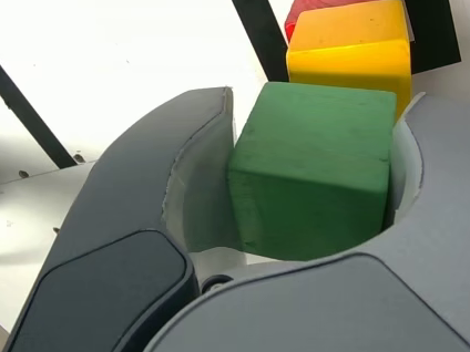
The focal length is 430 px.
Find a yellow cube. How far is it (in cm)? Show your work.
Location: (351, 45)
Edge pixels: (287, 58), (409, 58)
Apparent span = 409 − 287 = 122 px
Actual span ≈ 3.9 cm
Distance from the camera = focal length × actual span ÷ apparent span = 430 × 3.9 ÷ 122 = 13.7 cm
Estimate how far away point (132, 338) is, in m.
0.06
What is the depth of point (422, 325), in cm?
5.3
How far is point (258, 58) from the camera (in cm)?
24.0
